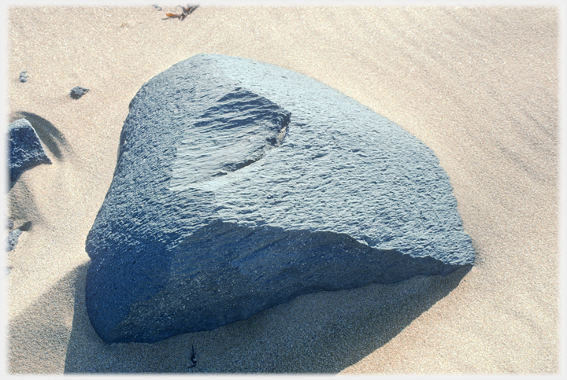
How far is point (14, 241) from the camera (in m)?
2.344
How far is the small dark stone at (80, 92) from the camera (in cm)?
300.6
